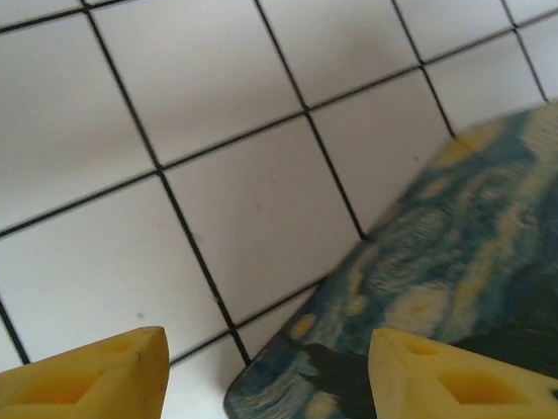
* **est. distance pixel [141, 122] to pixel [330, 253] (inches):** 5.4
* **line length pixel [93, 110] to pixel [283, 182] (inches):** 4.6
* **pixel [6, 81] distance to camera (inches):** 7.9
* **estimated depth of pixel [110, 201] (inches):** 8.4
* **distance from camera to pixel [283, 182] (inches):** 9.7
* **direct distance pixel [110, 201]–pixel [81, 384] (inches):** 6.2
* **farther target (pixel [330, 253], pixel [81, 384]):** pixel [330, 253]
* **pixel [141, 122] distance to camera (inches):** 8.8
